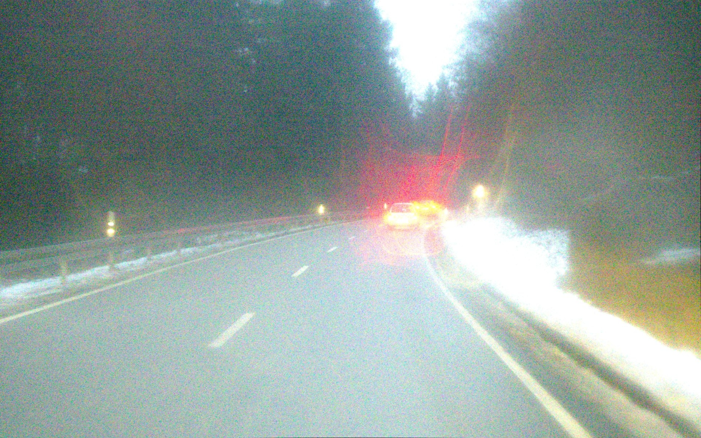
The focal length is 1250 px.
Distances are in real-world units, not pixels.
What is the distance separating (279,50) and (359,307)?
60964mm

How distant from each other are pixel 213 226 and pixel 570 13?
92.6ft

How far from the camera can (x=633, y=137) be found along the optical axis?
108ft

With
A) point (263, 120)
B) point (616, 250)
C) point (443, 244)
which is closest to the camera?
point (616, 250)

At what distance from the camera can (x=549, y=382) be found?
10.9 meters

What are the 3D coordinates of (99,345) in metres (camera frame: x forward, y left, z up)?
(13.56, 2.70, -1.41)

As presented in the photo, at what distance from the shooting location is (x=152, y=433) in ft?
28.3

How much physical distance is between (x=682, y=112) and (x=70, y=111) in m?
21.7

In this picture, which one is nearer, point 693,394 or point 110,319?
point 693,394

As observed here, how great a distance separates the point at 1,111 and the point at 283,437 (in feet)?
108

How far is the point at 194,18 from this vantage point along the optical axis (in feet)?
192

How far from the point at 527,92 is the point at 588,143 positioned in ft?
9.07

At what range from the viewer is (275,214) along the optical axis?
78775 millimetres

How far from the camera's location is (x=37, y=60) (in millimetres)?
38326

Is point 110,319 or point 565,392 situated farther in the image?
point 110,319

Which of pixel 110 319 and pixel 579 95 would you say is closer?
pixel 110 319

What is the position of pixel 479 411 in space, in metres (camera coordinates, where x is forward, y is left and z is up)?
(9.52, -1.00, -1.49)

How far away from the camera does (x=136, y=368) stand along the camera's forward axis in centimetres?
1202

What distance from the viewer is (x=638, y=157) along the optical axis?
3206cm

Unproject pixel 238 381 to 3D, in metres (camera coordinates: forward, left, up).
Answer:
(10.93, 0.96, -1.45)

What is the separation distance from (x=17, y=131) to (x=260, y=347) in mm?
24663

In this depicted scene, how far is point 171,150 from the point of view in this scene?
55.5 metres

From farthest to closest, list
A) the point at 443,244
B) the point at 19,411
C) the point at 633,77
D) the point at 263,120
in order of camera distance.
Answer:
the point at 263,120 > the point at 633,77 > the point at 443,244 > the point at 19,411
